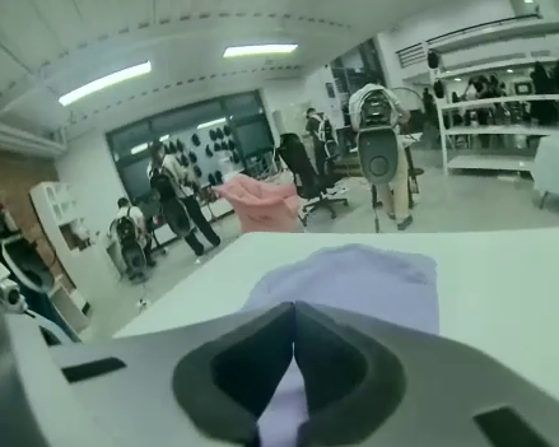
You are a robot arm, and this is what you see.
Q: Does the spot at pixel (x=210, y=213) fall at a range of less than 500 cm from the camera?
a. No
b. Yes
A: b
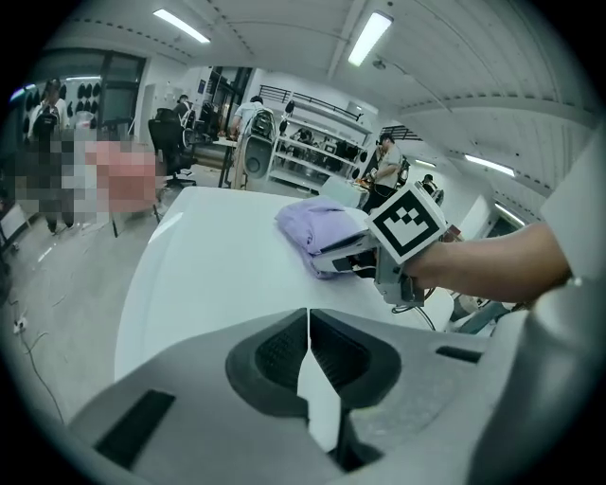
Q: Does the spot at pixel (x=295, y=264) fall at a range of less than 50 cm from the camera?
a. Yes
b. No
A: a
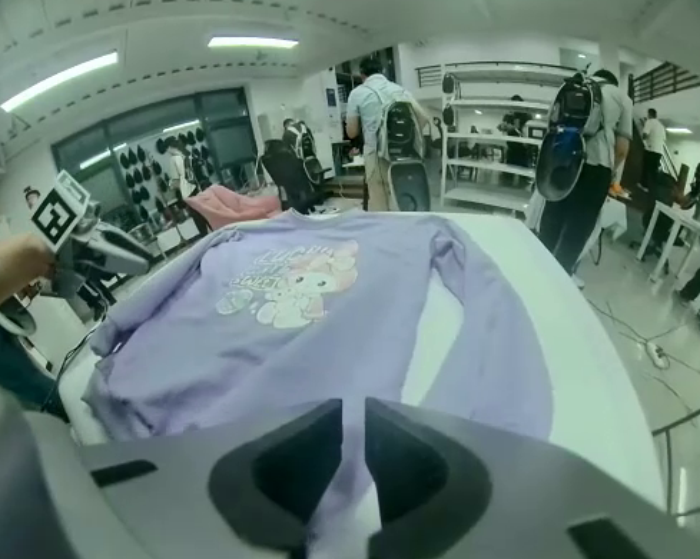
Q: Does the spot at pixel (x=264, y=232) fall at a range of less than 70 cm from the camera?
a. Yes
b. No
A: a
